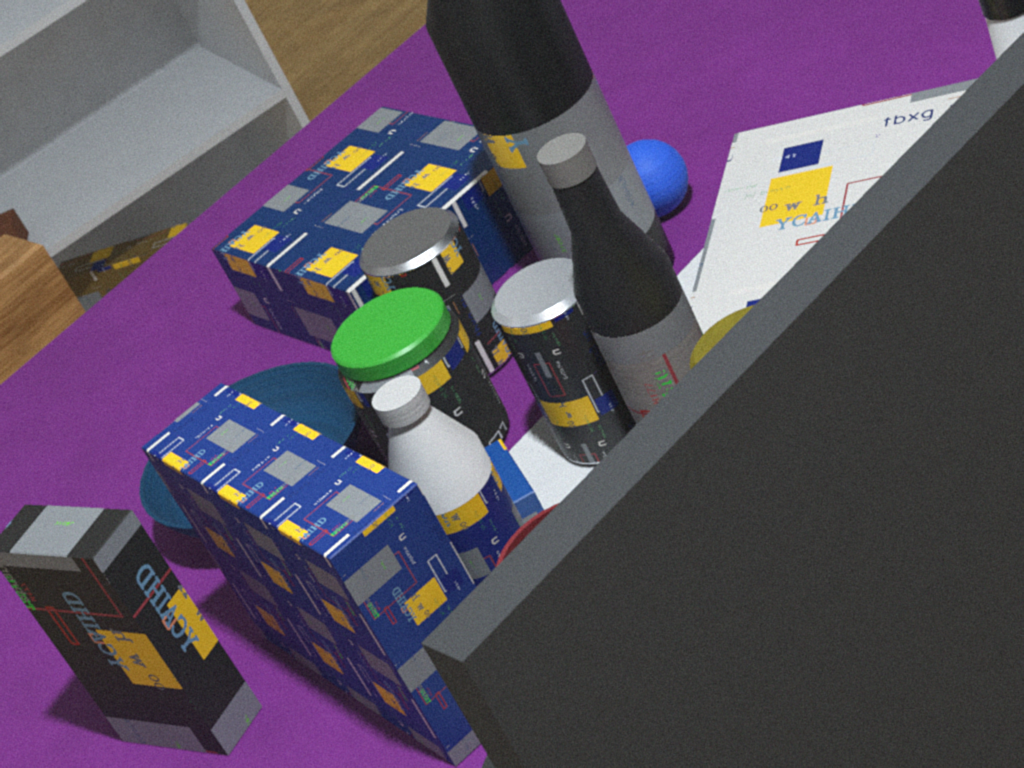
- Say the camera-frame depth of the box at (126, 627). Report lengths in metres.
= 1.32
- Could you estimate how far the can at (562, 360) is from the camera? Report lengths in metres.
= 1.40
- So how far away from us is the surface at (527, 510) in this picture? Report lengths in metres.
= 1.41
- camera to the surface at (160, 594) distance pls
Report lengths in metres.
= 1.33
